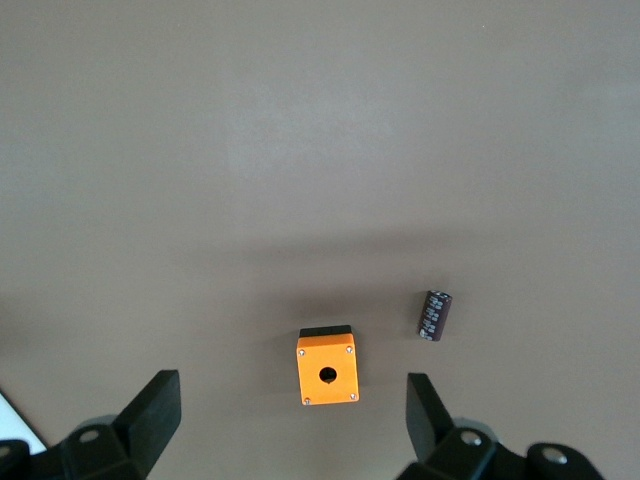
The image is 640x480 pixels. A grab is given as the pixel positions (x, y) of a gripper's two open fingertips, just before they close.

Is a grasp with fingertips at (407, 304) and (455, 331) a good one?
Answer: Yes

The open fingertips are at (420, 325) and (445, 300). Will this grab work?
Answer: No

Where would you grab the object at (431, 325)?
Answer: [[415, 309], [449, 317]]

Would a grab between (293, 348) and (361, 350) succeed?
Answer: Yes

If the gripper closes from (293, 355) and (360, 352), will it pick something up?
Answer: Yes

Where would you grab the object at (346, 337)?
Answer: [[294, 366], [362, 359]]

